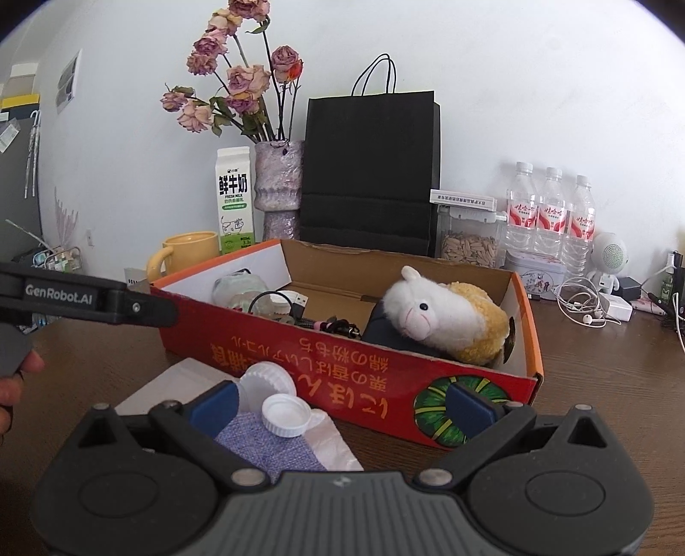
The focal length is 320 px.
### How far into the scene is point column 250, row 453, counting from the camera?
6.4 inches

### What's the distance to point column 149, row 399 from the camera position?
6.6 inches

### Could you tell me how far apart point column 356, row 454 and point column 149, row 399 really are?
5.4 inches

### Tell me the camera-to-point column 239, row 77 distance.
17.1 inches

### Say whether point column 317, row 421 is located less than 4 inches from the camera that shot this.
No

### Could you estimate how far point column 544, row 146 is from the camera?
18.4 inches

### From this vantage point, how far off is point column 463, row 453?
2.5 inches

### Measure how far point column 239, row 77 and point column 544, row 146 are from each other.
23.0 inches

